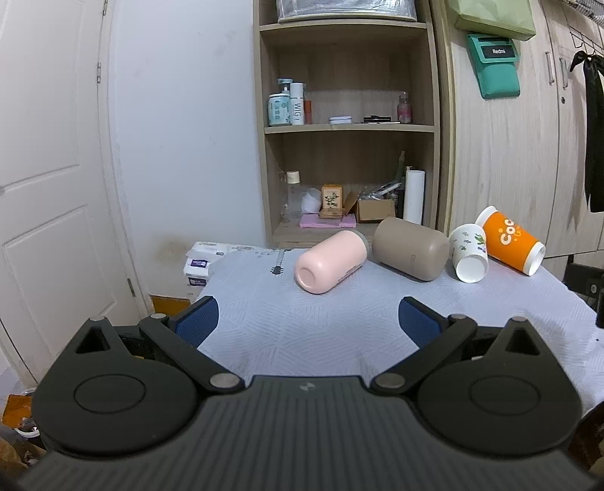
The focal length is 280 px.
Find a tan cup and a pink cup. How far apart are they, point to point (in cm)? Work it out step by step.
Tan cup: pixel (411, 249), depth: about 37.6 cm
Pink cup: pixel (330, 260), depth: about 36.2 cm
Gap in the image plane: about 11.7 cm
Depth gap = 37.6 - 36.2 = 1.4 cm
Distance = sqrt(gap in the image plane^2 + depth gap^2) = sqrt(11.7^2 + 1.4^2) = 11.8 cm
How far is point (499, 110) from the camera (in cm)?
55.0
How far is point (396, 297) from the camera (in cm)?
35.3
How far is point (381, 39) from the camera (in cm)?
68.7
